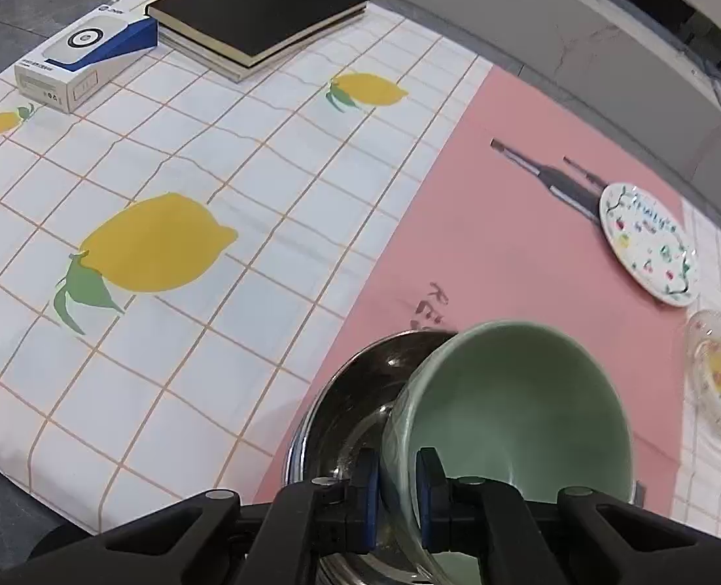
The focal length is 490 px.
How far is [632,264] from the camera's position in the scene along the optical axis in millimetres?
404

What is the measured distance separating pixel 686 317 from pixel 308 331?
373 millimetres

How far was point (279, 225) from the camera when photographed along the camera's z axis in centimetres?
32.1

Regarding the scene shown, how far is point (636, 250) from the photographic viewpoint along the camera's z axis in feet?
1.373

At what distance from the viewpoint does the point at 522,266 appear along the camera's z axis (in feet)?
1.201

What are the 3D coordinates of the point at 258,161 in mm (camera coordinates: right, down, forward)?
(-75, -97, 345)

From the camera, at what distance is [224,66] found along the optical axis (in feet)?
1.239

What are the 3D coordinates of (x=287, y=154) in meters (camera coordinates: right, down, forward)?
(-0.055, -0.104, 0.355)

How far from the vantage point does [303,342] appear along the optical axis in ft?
0.938

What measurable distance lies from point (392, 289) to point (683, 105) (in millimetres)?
1432

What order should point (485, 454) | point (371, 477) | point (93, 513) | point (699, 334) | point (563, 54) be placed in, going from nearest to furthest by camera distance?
point (371, 477) → point (485, 454) → point (93, 513) → point (699, 334) → point (563, 54)

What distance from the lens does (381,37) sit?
48.1 centimetres

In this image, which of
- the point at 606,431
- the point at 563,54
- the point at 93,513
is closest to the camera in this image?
the point at 606,431

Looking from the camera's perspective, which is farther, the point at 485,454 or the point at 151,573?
the point at 485,454

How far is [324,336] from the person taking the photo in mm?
291

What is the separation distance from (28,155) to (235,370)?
23.9cm

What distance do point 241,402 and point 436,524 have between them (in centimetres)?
18.3

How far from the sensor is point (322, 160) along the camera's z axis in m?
0.362

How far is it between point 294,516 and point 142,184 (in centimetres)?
28.8

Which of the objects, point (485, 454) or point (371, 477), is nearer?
point (371, 477)

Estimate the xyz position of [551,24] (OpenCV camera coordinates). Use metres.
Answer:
(0.550, -0.829, 1.235)

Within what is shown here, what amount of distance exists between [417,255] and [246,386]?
0.151 metres

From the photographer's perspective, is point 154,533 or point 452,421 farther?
point 452,421
